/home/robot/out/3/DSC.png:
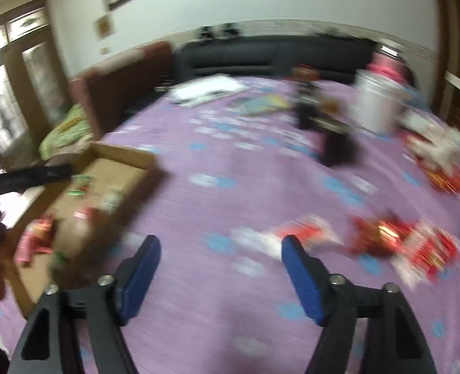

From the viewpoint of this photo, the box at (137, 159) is 31.3 cm away.
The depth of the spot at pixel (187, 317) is 15.7 cm.
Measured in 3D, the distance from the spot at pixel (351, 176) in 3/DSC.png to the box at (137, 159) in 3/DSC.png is 33.1 cm.
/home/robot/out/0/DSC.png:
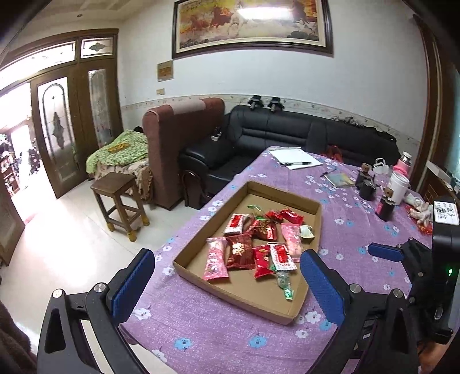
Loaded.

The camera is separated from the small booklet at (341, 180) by 56.0 cm.
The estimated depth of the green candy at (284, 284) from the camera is 24.9 cm.
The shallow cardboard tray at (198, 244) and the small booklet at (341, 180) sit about 55.9 cm from each other.
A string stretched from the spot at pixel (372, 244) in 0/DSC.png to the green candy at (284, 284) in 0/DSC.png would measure 15.0 cm.
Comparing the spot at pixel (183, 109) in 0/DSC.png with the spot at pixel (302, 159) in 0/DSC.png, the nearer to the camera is the spot at pixel (302, 159) in 0/DSC.png.
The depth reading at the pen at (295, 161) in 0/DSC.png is 67.5 cm.
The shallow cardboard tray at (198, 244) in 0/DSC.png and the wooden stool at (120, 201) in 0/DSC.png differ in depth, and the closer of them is the shallow cardboard tray.
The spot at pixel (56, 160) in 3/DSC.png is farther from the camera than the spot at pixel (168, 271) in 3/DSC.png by 88.0 cm.
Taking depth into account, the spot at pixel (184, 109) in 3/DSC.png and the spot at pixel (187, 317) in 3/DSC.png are 46.1 cm apart.
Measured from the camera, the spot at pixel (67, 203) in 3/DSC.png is 28.1 cm away.
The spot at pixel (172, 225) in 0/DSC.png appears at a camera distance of 145.6 cm.
